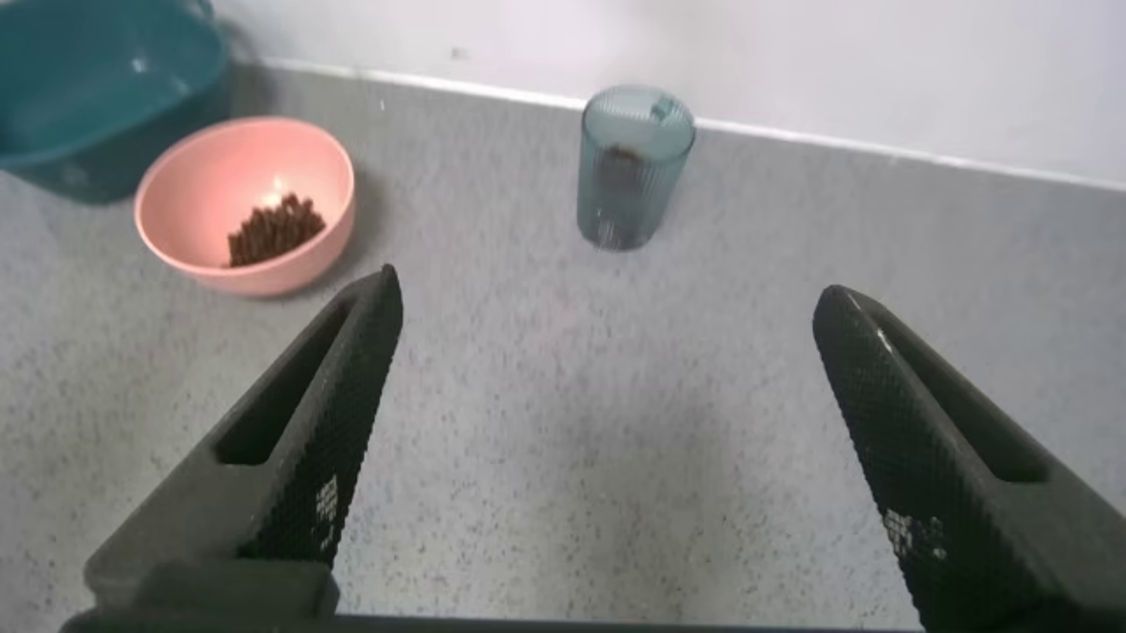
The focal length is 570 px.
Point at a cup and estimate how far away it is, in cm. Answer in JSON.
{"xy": [634, 166], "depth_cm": 39.8}
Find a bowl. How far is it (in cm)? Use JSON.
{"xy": [190, 173], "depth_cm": 43.1}
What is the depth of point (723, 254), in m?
0.499
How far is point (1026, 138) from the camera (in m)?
0.549
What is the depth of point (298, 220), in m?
0.461
